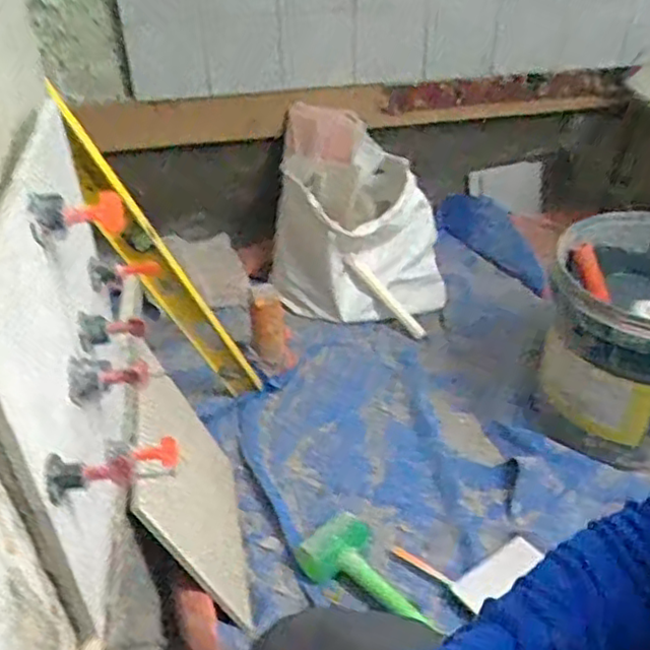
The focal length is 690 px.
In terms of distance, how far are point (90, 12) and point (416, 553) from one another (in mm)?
1127

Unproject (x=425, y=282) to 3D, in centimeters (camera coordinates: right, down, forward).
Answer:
(21.1, -8.9, 146.5)

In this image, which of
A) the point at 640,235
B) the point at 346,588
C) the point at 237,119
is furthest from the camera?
the point at 237,119

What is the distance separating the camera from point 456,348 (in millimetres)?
1436

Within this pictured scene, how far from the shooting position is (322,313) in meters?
1.47

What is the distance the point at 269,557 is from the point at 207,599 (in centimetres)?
16.9

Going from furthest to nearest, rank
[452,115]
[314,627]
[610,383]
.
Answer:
[452,115], [610,383], [314,627]

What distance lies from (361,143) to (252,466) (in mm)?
676

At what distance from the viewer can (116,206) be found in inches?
33.55

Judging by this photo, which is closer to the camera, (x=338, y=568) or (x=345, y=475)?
(x=338, y=568)

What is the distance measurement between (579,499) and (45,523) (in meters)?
0.90

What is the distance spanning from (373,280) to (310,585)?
642mm

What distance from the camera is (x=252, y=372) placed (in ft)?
4.01

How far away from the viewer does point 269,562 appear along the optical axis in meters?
1.00

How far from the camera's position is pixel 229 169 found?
1.54 metres

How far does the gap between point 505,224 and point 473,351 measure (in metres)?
0.38

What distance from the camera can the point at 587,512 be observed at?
109.0 cm

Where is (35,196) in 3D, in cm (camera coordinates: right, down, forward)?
(-19.0, -8.4, 45.5)

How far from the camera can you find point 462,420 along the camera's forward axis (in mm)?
1218

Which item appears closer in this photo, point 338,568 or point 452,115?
point 338,568

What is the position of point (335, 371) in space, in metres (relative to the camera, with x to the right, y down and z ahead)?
(0.020, 0.088, 1.317)

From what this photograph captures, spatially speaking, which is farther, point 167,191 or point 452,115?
point 167,191

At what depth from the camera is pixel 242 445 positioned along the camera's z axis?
3.863 ft
